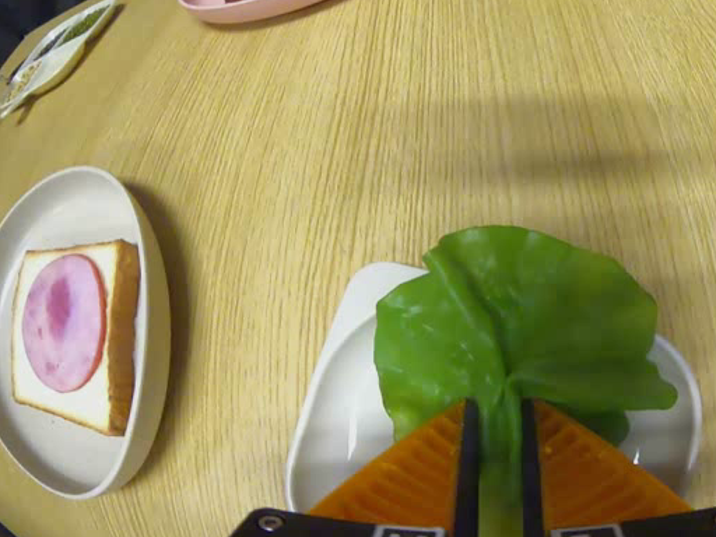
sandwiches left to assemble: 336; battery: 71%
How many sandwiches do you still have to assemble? I still have 336 sandwiches to assemble.
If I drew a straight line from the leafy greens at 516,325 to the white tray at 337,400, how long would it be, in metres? 0.081 meters
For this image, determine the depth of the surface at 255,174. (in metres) 0.239 meters
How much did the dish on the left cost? I can't tell its price.
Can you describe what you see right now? My gripper is at a leafy green vegetable over a white dish on a wooden table, with a slice of bread topped with a round pink slice in another dish to the left.
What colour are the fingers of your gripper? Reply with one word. Orange
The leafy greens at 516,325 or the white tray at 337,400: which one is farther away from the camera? the white tray
